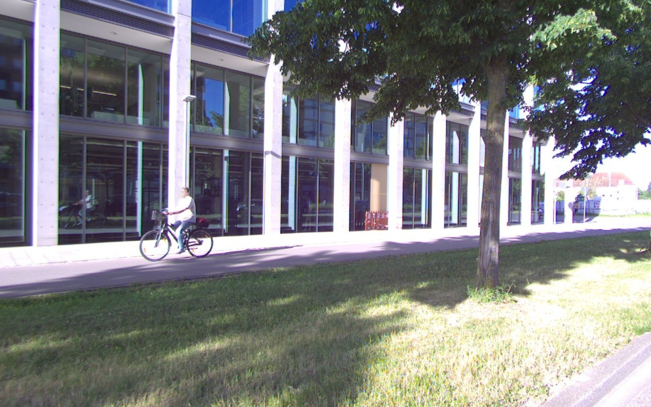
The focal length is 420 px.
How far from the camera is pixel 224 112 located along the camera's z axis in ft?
63.4

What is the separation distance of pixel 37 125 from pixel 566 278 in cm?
1331

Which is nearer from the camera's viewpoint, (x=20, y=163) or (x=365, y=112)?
(x=365, y=112)

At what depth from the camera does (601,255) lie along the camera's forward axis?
11.9 m

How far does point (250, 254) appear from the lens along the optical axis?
36.3 feet

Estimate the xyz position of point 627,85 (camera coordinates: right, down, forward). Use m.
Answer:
(8.22, -3.08, 11.35)

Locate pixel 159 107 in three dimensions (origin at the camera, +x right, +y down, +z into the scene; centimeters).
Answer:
(-611, -342, 1550)

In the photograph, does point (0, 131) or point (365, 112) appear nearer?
point (365, 112)

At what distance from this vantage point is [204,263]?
31.1ft

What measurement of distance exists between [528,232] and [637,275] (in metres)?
14.5

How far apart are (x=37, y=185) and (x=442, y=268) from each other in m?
10.8

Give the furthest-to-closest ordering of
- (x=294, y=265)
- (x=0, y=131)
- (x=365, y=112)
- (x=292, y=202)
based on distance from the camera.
1. (x=292, y=202)
2. (x=0, y=131)
3. (x=294, y=265)
4. (x=365, y=112)

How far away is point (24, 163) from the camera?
42.4 feet

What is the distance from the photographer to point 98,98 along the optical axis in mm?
25181

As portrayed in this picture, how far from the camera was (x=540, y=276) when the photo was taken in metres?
8.36

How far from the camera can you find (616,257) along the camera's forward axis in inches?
443

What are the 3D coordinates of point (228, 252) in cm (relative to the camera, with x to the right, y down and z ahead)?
(-258, 126, 1122)

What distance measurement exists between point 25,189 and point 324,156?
39.5 ft

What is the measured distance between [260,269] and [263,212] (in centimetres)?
771

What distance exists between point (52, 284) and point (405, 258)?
24.9ft

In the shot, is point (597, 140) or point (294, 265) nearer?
point (294, 265)

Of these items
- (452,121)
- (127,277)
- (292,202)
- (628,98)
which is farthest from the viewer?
(452,121)

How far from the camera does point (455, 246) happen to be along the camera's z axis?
1447 centimetres
